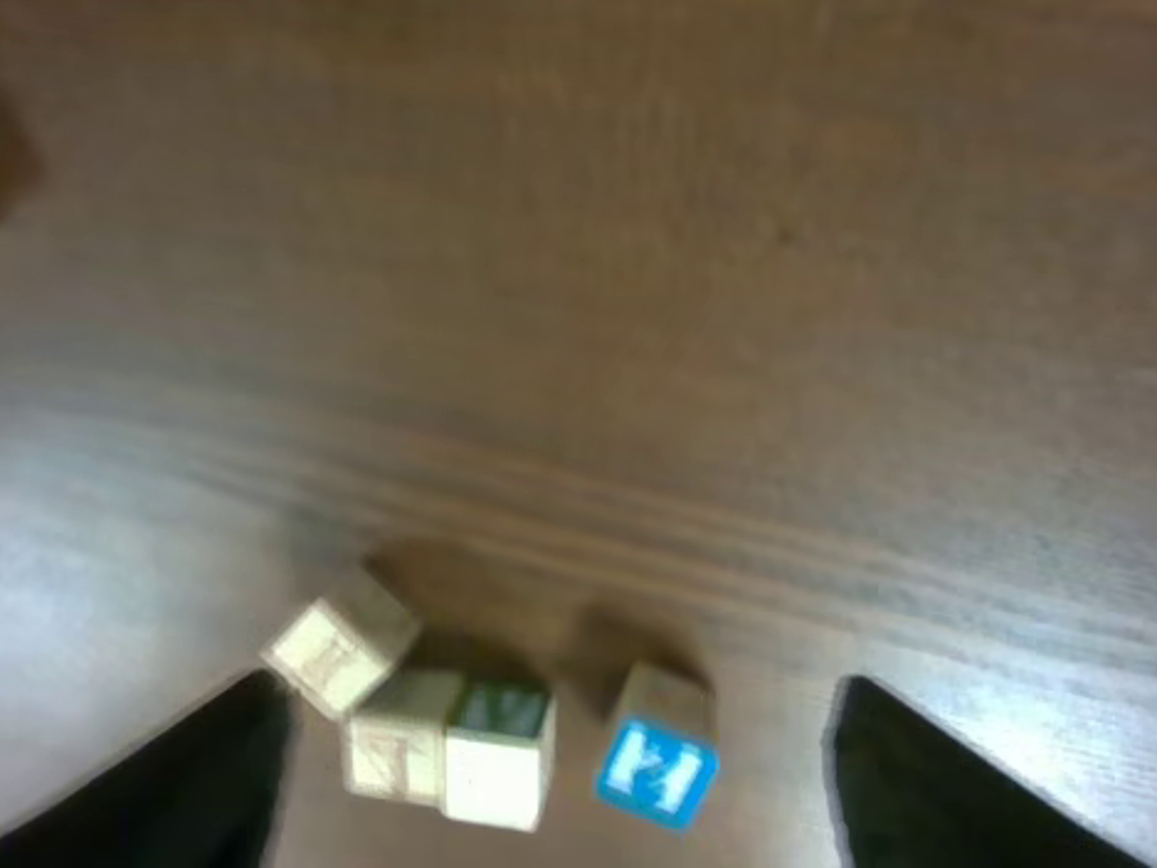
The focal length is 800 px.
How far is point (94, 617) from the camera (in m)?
0.293
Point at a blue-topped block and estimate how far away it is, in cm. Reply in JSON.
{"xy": [664, 765], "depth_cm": 23.0}
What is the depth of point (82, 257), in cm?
25.7
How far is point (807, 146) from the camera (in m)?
0.211
